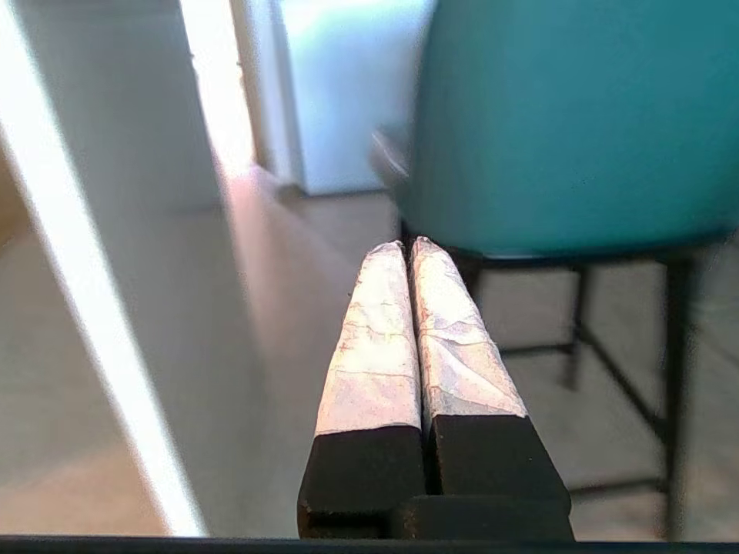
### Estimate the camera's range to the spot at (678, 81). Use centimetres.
Maybe 40.9 centimetres.

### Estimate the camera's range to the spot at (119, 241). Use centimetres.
Maybe 49.1 centimetres.

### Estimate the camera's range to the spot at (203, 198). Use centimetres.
Maybe 85.6 centimetres.

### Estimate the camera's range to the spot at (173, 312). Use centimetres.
Maybe 63.1 centimetres.

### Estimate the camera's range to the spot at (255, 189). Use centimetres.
Maybe 248.9 centimetres.

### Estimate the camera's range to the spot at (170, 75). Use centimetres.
Maybe 71.7 centimetres.

